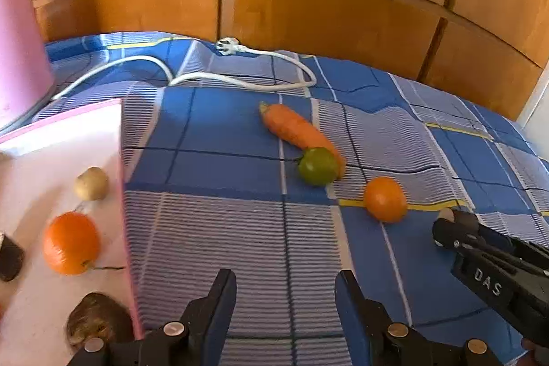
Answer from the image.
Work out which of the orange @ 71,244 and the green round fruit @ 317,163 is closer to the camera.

The orange

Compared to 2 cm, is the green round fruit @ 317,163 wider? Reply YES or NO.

YES

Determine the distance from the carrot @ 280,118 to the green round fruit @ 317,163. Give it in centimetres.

6.8 cm

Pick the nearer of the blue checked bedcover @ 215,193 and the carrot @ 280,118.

The blue checked bedcover

